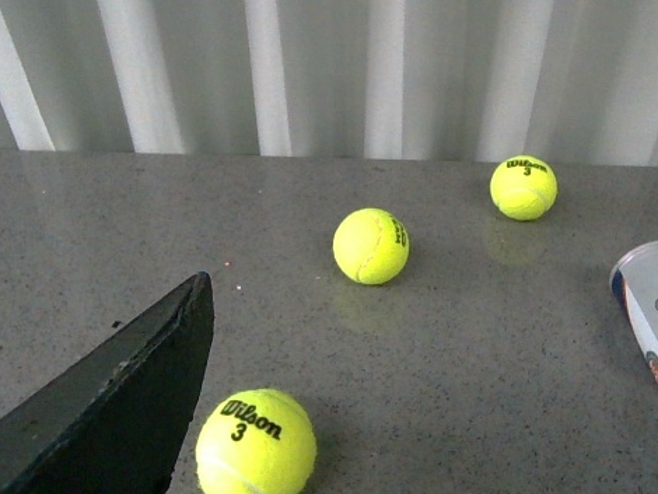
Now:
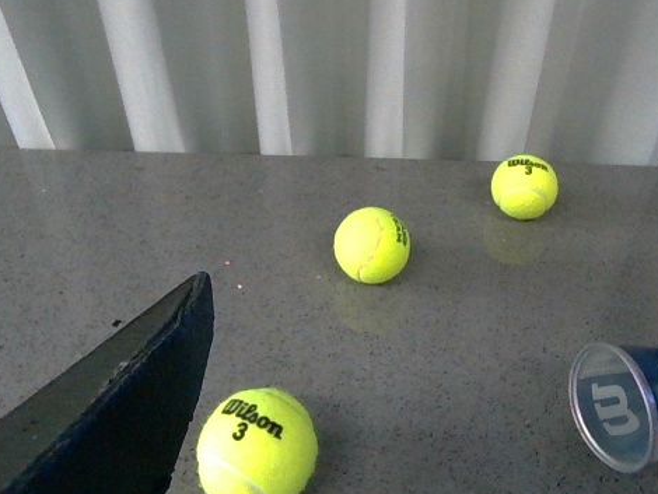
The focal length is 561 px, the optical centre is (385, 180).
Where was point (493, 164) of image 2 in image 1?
[492, 165]
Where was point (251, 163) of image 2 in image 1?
[250, 164]
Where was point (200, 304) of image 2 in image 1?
on the gripper
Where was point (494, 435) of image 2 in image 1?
[493, 436]
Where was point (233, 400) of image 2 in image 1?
[231, 401]
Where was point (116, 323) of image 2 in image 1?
[116, 324]
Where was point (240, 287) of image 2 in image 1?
[239, 288]
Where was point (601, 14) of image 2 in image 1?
[600, 15]
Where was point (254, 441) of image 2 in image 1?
[252, 442]
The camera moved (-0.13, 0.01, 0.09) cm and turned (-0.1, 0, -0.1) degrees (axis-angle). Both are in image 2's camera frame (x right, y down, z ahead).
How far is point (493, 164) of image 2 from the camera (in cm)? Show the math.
In image 1: (492, 165)
Lens distortion: small
Without the rotation = (492, 165) rotated by (0.1, 0, 0.1) degrees = (492, 164)
Parallax in x = 492 − 493 = -1 px, too small to triangulate
Estimated depth ≈ 71.6 cm
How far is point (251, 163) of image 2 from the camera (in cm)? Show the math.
In image 1: (250, 164)
Lens distortion: small
Without the rotation = (250, 164) rotated by (0.1, 0, 0.1) degrees = (250, 163)
Parallax in x = 250 − 251 = -1 px, too small to triangulate
Estimated depth ≈ 68.3 cm
